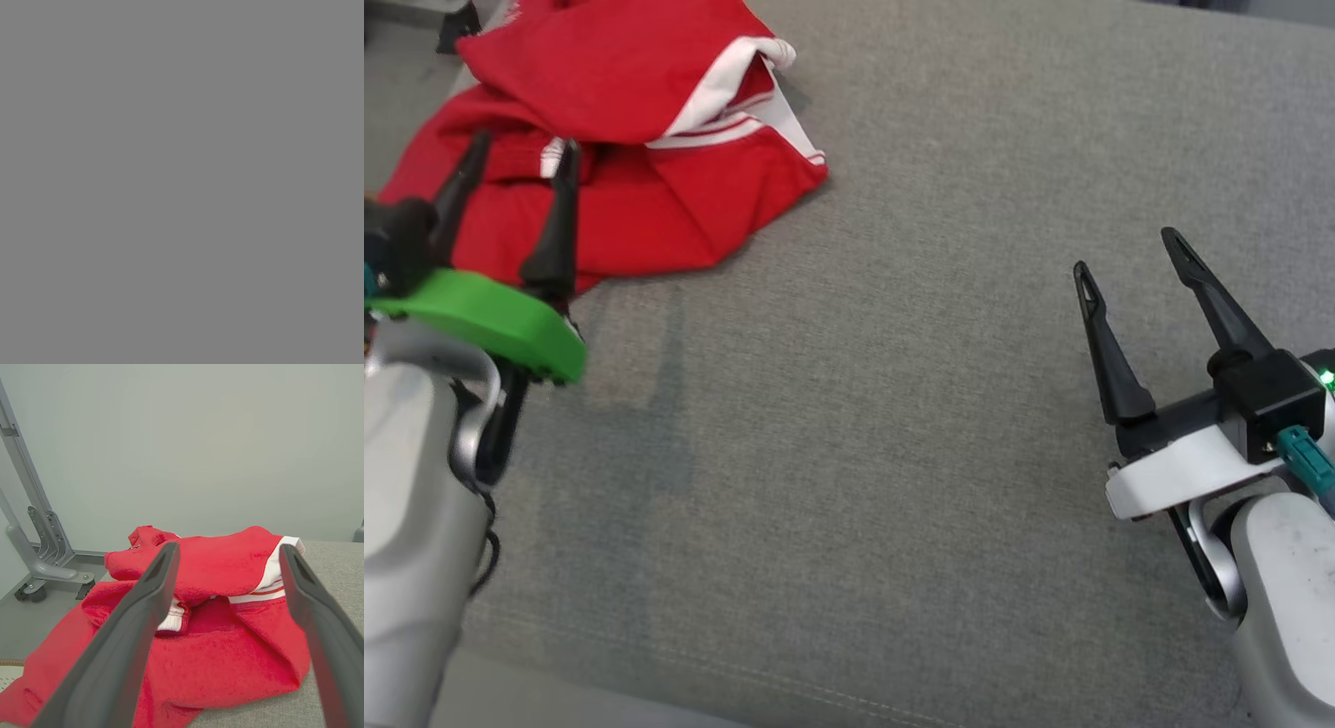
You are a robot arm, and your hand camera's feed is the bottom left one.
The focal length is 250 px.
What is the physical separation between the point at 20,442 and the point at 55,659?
0.742 meters

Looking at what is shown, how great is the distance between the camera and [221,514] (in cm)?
71.2

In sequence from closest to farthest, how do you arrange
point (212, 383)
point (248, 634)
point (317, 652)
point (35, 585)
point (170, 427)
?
1. point (317, 652)
2. point (248, 634)
3. point (212, 383)
4. point (170, 427)
5. point (35, 585)

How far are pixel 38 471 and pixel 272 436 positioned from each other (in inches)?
27.67

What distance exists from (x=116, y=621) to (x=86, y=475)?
30.72 inches

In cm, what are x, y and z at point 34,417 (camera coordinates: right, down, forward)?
(-39.7, -35.2, 71.1)

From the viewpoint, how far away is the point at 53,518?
89.8 cm

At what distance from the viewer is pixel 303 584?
0.076 meters

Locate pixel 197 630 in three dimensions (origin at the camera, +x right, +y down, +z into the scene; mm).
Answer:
(16, 83, 245)

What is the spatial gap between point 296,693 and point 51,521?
91.3cm

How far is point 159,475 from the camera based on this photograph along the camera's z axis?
0.699 metres

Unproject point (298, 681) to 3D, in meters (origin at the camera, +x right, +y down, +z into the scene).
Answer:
(0.094, 0.112, 0.191)

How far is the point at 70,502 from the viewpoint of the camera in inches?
33.41

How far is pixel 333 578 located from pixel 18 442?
2.896 ft

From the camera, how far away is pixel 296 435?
0.532m

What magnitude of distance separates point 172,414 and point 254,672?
584mm

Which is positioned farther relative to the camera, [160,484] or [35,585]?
[35,585]

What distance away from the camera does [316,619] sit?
2.63 inches

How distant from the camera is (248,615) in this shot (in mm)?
226

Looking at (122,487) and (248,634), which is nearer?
(248,634)

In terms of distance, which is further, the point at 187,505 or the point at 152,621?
the point at 187,505

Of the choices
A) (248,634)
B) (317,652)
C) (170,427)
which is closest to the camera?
(317,652)

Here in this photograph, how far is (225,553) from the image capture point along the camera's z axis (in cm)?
25.6
